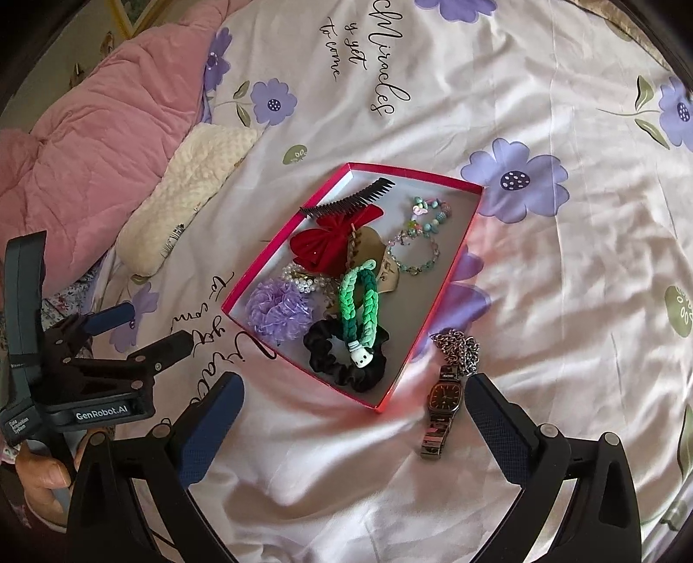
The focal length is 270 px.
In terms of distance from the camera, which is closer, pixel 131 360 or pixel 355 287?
pixel 131 360

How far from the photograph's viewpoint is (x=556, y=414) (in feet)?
0.489

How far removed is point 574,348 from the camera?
17.1 centimetres

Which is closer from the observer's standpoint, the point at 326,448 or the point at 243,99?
the point at 326,448

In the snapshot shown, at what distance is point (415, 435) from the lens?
19.0 centimetres

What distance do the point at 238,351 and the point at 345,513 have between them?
198 millimetres

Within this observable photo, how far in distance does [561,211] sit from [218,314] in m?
0.462

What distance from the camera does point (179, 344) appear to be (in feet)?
0.484

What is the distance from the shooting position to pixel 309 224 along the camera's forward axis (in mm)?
345

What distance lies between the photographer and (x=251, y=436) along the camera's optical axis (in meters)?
0.187

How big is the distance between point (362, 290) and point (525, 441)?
19.7cm

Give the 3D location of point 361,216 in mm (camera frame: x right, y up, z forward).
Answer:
(12, 98, 316)

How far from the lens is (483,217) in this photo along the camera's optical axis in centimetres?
30.0

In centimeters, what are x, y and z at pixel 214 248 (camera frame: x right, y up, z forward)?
(-22.8, 8.2, 39.6)

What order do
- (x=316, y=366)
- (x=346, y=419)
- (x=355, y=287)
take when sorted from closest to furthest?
(x=346, y=419) → (x=316, y=366) → (x=355, y=287)

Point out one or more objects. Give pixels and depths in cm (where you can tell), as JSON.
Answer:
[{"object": "silver chain", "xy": [459, 349]}, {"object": "flowery bedsheet", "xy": [542, 277], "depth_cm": 22.4}, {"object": "green braided band", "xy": [357, 297]}, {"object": "pink quilt", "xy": [87, 147]}, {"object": "wristwatch", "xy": [442, 403], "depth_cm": 20.0}, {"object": "cream pillow", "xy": [191, 191], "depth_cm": 47.3}]

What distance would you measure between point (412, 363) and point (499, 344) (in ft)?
0.264

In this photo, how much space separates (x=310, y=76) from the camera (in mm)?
414
